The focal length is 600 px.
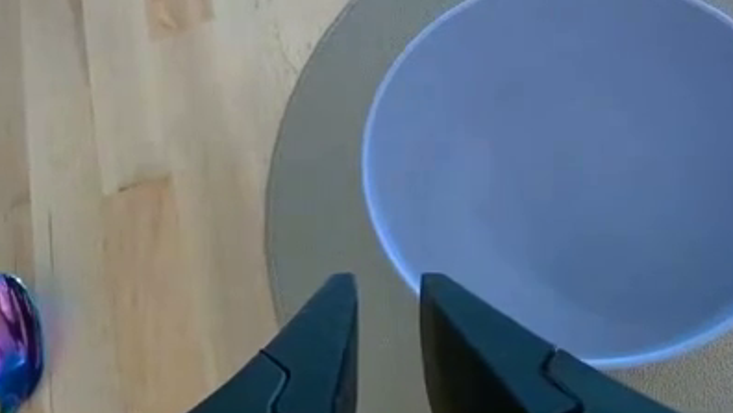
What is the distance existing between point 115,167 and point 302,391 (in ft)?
1.023

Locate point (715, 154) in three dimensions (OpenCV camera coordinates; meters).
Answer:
(0.132, -0.020, 0.232)

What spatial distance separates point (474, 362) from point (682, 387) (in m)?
0.207

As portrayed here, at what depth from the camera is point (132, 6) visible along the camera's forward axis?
38.1 centimetres

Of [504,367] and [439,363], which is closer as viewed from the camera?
[504,367]

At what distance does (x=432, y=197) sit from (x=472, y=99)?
4.6cm

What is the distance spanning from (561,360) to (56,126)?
362 mm

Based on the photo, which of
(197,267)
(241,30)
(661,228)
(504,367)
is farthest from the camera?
(241,30)

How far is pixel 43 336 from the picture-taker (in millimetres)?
315

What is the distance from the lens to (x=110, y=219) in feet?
1.085

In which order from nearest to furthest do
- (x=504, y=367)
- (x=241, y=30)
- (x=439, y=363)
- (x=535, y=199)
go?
(x=504, y=367) → (x=439, y=363) → (x=535, y=199) → (x=241, y=30)

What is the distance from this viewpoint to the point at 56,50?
382 mm

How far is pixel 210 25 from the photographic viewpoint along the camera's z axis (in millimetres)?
363

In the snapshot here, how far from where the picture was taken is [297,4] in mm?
355

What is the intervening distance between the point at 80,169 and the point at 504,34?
0.814ft

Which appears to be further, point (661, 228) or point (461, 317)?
point (661, 228)

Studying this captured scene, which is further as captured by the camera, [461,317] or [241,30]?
[241,30]

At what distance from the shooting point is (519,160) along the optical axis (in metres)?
0.280

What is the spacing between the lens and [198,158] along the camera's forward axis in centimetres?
33.3

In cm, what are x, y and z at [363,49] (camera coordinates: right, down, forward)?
(-0.2, -8.7, 33.4)

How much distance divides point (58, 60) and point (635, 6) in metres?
0.334

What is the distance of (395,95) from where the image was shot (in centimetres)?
23.7

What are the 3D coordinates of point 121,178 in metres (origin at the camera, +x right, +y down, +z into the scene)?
(-0.140, -0.016, 0.338)
